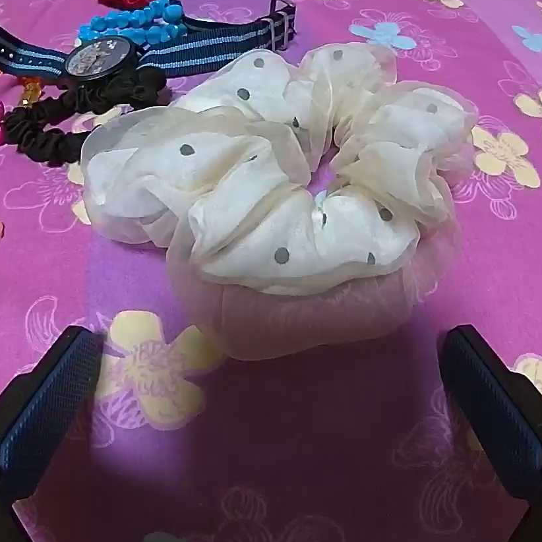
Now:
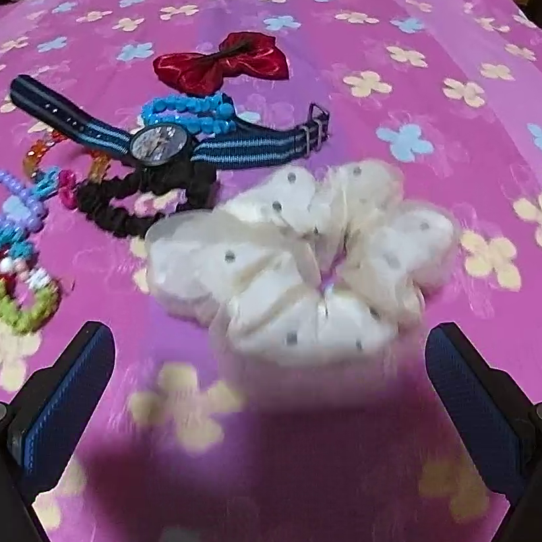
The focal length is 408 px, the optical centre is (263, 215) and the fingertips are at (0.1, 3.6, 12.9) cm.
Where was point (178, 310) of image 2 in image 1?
[126, 237]
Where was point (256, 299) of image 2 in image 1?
[228, 204]
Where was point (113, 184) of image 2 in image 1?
[45, 106]
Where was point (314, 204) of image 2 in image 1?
[290, 90]
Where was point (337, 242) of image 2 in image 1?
[324, 136]
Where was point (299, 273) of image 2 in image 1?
[281, 170]
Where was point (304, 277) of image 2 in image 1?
[288, 174]
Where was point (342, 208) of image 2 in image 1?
[327, 92]
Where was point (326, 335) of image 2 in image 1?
[327, 247]
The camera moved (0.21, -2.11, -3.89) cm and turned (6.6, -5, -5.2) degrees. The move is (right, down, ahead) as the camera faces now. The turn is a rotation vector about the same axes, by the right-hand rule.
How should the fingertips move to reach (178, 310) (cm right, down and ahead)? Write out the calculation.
Match in image 1: (126, 237)
Lens distortion: too large to triangulate
Estimated depth ≈ 16.2 cm
Right of the camera ≈ -3.5 cm
Down from the camera ≈ 3.9 cm
Offset = (right, down, depth) - fingertips = (-3.5, 3.9, 16.2) - (0.1, 3.6, 12.9) = (-3.6, 0.3, 3.3) cm
Between the fingers? no
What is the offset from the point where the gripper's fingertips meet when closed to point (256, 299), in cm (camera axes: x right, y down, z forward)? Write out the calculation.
Match in image 1: (228, 204)
Lens distortion: small
Without the rotation = (228, 204) rotated by (-6.6, 5, 5.2) degrees = (263, 249)
Disparity in y = 249 - 299 = -50 px
Pixels from centre = 249 - 215 = 34 px
Depth = (focal length * move down - pixels from centre * move ahead) / disparity = (408 * (-2.11) - 34 * (-3.89)) / (-50) = (-860.88 - (-132.26)) / (-50) = -728.62 / (-50) = 14.6 cm
Right of the camera = (x - centre x) * depth / focal length = (256 - 263) * 14.6 / 408 = -0.3 cm
Down from the camera = (y - centre y) * depth / focal length = (299 - 215) * 14.6 / 408 = 3.0 cm
Offset = (right, down, depth) - fingertips = (-0.3, 3.0, 14.6) - (0.1, 3.6, 12.9) = (-0.4, -0.6, 1.7) cm
Between the fingers? no
